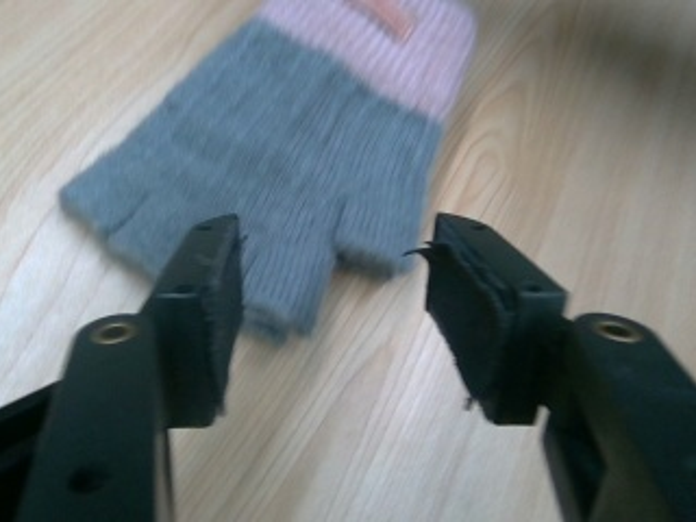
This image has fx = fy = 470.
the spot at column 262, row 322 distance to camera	15.6 cm
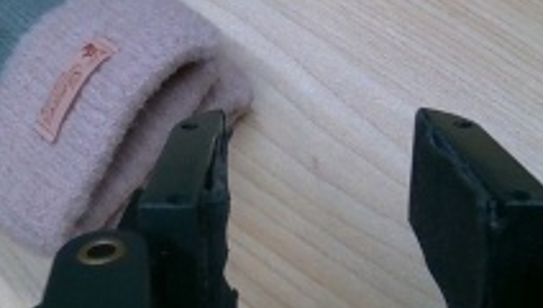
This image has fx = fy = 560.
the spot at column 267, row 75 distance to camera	19.3 cm
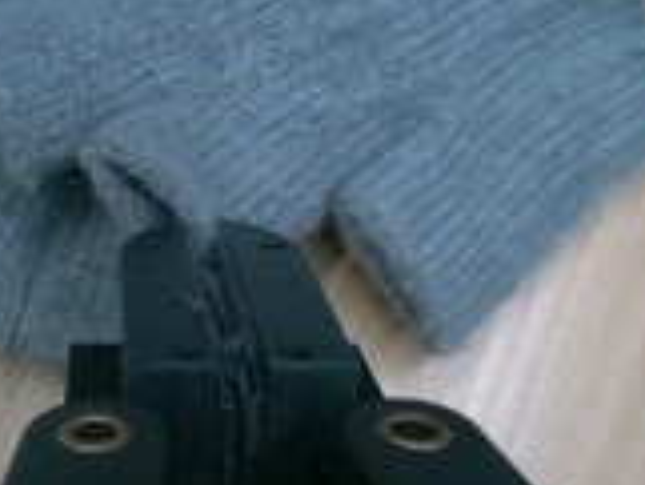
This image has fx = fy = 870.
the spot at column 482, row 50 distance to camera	14.2 cm
